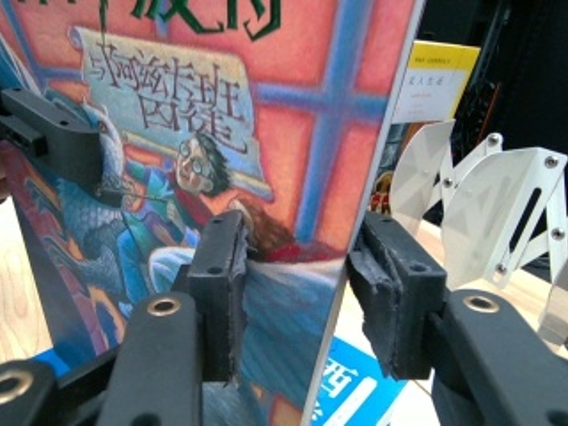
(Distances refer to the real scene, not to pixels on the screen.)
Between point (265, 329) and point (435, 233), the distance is four hundred thirty-three millimetres.
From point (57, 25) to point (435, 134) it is three hundred thirty-one millimetres.
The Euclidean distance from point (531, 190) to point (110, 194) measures three hundred forty-one millimetres.
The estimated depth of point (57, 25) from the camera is one hundred twenty-two millimetres.
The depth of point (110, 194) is one hundred forty-two millimetres.
